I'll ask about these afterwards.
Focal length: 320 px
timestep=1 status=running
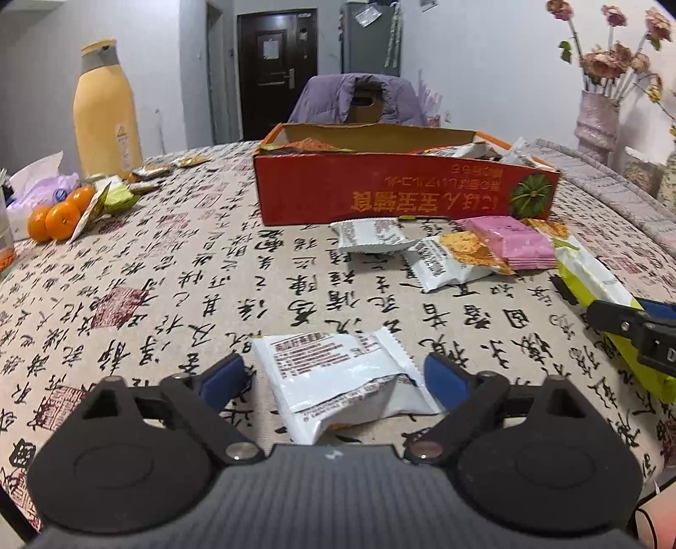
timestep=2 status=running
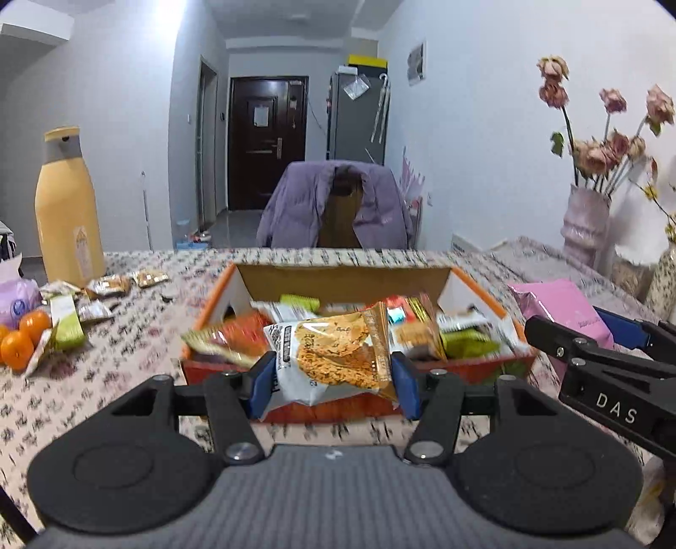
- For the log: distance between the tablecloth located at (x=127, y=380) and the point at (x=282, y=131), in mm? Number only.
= 4664
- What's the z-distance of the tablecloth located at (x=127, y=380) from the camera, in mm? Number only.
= 278
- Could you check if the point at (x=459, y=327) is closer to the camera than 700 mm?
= yes
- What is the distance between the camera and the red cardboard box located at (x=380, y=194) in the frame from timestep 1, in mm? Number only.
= 281
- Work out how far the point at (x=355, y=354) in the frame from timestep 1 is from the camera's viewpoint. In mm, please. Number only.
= 142
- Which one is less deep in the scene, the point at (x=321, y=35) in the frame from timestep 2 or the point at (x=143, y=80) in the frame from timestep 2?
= point at (x=143, y=80) in the frame from timestep 2
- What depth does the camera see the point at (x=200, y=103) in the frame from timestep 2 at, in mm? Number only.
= 3022
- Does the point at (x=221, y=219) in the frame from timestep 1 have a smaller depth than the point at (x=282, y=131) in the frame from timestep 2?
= yes
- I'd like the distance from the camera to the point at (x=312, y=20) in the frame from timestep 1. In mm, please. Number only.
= 3393
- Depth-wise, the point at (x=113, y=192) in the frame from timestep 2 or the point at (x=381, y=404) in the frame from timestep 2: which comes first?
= point at (x=381, y=404) in the frame from timestep 2
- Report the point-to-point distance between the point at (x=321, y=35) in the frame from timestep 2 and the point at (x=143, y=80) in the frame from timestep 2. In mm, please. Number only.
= 2653
